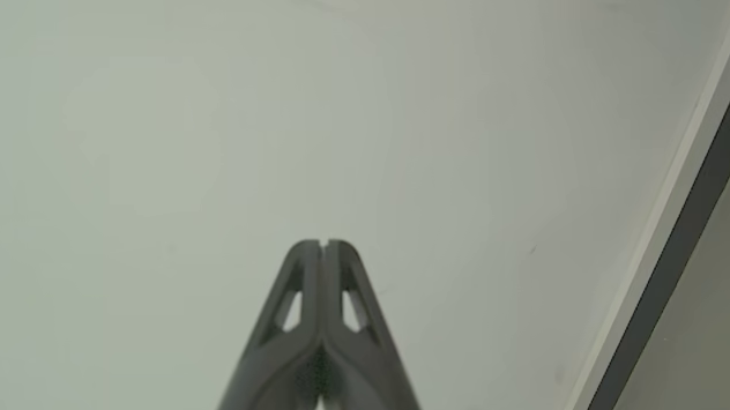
depth of the spot at (628,408)
Report lengths in millimeters. Answer in a sentence. It's about 785 mm away.
Less than 300 mm between the lens and the spot at (188,192)? Return a boolean. False
How far is it from the spot at (441,2) over to the spot at (722,374), in millimeters? Tell me briefly. Roughly 515 mm in a straight line.
Given 300 mm, is the spot at (722,374) nearer the camera than that? Return a boolean. False
Camera distance of the spot at (258,281), in millimeters? Answer in a sentence. It's about 640 mm away.
For the log: distance between the spot at (188,192) and the spot at (438,362), in millimeters? Answer in a sentence. It comes to 382 mm.
Which object lies further away from the lens, the spot at (438,362) or the spot at (441,2)? Answer in a sentence. The spot at (438,362) is further.
